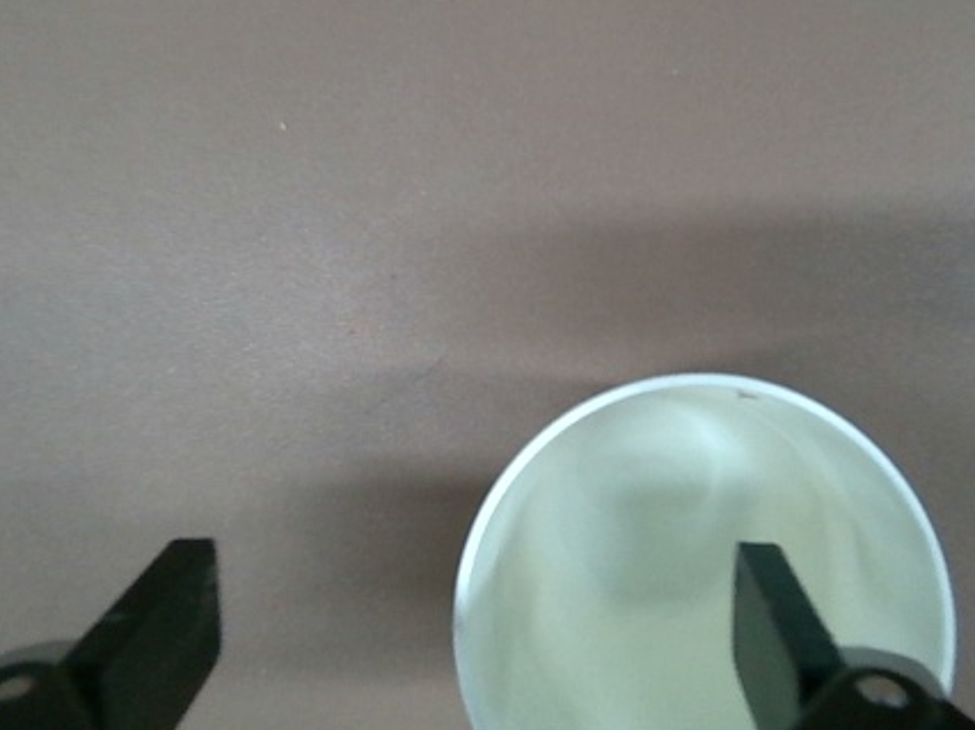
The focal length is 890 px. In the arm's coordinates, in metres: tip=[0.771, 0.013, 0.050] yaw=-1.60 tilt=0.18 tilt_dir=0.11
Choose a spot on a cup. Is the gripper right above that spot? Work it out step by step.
Cup: pixel (593, 602)
Where the gripper would land: (476, 591)
Gap right in the picture ≈ 0.023 m
Gap up in the picture ≈ -0.016 m
Picture right, in the arm's axes = (cos(yaw), sin(yaw)) = (cos(-1.60), sin(-1.60)) = (-0.029, -1.000)
Picture up, in the arm's axes = (-sin(yaw), cos(yaw)) = (1.000, -0.029)
Move = gap right × picture right + gap up × picture up = 0.023 × (-0.029, -1.000) + (-0.016) × (1.000, -0.029) = (-0.017, -0.023) m
New position = tip + move = (0.771, 0.013) + (-0.017, -0.023) = (0.754, -0.010) m
Length of the move = √((-0.017)² + (-0.023)²) = 0.029 m
Lined up (within 0.02 m)? 0.029 ≥ 0.02, so no
